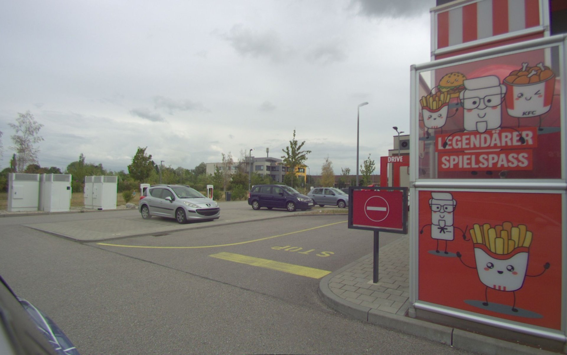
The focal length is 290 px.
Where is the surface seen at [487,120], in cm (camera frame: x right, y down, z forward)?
(192, -50, 272)

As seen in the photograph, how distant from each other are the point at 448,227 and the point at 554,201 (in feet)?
8.70

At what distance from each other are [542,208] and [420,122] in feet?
4.01

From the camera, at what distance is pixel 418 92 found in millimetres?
2973

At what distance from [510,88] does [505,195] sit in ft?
3.06

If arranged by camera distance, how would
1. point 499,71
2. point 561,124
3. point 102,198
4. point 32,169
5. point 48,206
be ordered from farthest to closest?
point 32,169 > point 102,198 > point 48,206 > point 499,71 > point 561,124

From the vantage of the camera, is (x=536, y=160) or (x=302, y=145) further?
(x=302, y=145)

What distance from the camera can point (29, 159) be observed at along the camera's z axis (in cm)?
3280

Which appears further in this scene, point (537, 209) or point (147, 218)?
point (147, 218)

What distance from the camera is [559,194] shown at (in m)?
2.42

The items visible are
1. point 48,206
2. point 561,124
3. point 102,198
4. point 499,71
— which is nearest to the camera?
point 561,124

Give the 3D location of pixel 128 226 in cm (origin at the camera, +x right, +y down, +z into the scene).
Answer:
(-574, 186, 1126)

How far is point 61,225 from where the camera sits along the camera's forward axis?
434 inches

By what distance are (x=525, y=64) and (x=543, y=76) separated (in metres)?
0.18

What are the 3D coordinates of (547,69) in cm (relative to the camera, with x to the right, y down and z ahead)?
(226, -87, 248)

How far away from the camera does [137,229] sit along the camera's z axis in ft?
33.9

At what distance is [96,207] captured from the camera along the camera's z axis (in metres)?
20.1

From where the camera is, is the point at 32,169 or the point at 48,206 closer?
the point at 48,206

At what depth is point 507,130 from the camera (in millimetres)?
2635

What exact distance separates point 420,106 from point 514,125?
799 mm

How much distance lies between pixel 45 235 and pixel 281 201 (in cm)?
1151

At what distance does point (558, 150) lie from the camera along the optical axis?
8.48ft

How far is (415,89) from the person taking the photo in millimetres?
3043
